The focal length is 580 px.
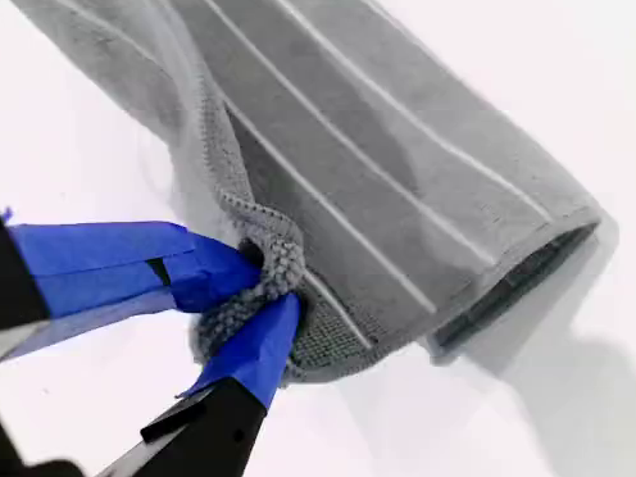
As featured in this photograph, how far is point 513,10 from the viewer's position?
22.9 centimetres

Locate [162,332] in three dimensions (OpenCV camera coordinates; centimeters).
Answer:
(-11.7, 7.1, 44.0)

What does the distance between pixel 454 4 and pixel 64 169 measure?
42.1cm

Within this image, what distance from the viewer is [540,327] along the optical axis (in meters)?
0.24

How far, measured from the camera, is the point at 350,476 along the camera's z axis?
1.045ft

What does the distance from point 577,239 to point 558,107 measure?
51 millimetres

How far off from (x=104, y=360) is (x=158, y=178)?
18.7 centimetres

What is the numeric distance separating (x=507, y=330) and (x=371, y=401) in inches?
3.63

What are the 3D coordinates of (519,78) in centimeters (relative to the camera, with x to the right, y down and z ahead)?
(8.1, -6.4, 22.9)

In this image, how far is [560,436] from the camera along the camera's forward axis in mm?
234

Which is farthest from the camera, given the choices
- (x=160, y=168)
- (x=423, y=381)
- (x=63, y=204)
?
(x=63, y=204)

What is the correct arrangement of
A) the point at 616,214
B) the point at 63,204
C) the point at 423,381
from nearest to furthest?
the point at 616,214, the point at 423,381, the point at 63,204

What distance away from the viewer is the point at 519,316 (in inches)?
9.51

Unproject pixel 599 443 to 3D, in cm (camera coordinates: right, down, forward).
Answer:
(10.9, 7.9, 22.3)

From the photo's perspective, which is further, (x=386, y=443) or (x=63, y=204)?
(x=63, y=204)

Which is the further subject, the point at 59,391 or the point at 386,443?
the point at 59,391

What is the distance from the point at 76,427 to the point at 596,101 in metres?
0.55

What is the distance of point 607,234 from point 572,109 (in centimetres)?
4.8

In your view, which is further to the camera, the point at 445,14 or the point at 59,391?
the point at 59,391

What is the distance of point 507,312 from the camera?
9.63 inches

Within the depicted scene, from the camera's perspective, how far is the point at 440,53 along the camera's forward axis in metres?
0.25

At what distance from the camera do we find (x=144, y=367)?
463mm

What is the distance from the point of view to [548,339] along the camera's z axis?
0.23 metres
